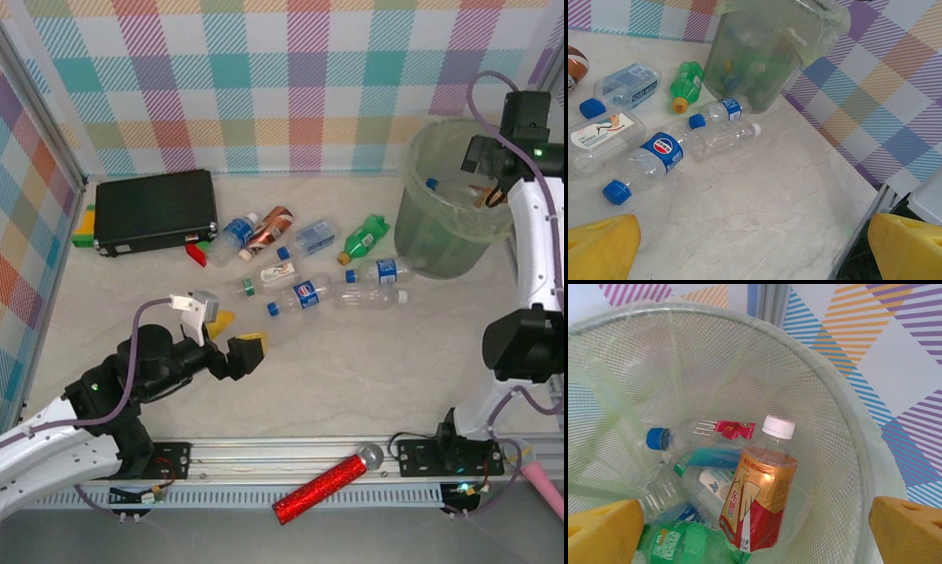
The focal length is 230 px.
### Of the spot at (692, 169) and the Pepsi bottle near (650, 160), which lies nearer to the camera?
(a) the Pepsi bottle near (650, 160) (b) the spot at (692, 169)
(a)

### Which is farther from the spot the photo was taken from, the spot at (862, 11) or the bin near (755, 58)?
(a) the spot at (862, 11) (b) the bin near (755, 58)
(a)

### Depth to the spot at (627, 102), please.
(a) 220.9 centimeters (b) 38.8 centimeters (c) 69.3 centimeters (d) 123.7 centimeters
(b)

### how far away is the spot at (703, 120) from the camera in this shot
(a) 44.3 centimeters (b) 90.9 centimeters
(a)

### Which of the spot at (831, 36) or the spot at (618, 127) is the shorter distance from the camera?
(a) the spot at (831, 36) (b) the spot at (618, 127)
(b)

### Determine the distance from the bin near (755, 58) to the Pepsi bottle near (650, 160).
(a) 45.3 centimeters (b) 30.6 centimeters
(b)

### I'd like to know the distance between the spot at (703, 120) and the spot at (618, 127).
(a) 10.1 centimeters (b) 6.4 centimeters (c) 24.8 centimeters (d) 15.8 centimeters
(d)

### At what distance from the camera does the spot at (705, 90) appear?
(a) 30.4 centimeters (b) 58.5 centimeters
(b)

